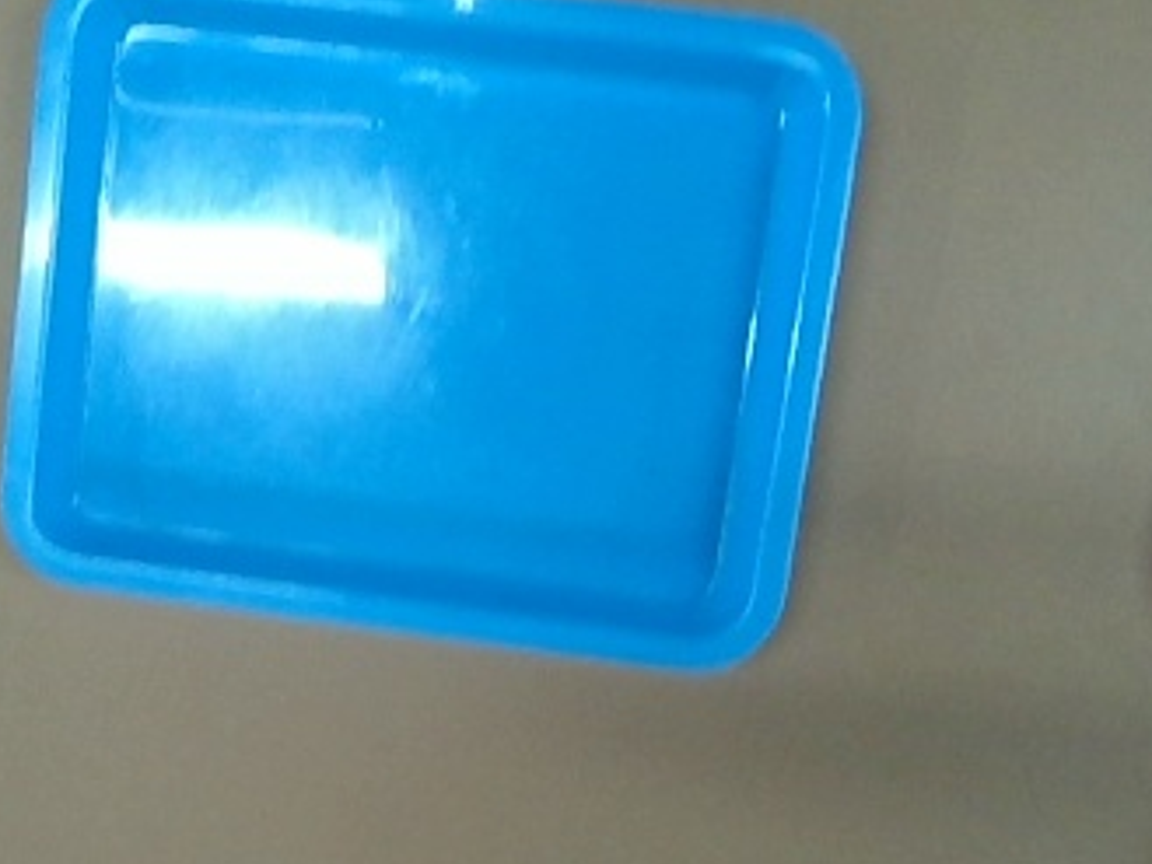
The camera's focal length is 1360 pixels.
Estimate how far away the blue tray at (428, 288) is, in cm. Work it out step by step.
Actual size: about 33.4 cm
Opposite edges: (21, 260), (821, 354)
Apparent size = sqrt((821 - 21)^2 + (354 - 260)^2) = 806 px
Depth = focal length * actual size / apparent size = 1360 * 33.4 / 806 = 56.4 cm
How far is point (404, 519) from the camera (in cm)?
59.8
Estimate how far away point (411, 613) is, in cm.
57.5
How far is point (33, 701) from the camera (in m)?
0.618
